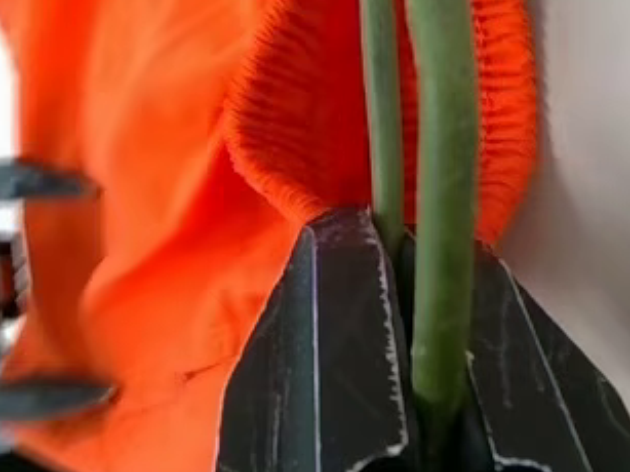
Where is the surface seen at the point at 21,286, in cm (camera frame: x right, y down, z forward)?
(-11.5, 1.9, 32.0)

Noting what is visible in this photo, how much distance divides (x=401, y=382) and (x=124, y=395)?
24.6cm

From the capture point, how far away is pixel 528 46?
0.424ft

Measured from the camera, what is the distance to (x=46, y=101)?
320mm

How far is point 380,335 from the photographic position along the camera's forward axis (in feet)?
0.221

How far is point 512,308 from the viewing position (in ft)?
0.237

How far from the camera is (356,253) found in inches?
3.02

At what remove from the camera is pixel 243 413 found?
65mm

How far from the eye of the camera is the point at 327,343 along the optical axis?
0.067m

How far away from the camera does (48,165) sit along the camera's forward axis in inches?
12.28

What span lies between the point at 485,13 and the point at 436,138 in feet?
0.243

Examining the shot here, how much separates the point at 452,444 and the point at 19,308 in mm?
291

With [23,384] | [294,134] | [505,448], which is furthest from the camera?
[23,384]

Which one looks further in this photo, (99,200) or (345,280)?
(99,200)

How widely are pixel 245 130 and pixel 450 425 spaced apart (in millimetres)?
60

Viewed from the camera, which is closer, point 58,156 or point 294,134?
point 294,134

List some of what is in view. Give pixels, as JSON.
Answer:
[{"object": "thin green wire hanger", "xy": [425, 7]}]

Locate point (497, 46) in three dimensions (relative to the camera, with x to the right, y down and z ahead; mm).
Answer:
(29, -31, 128)
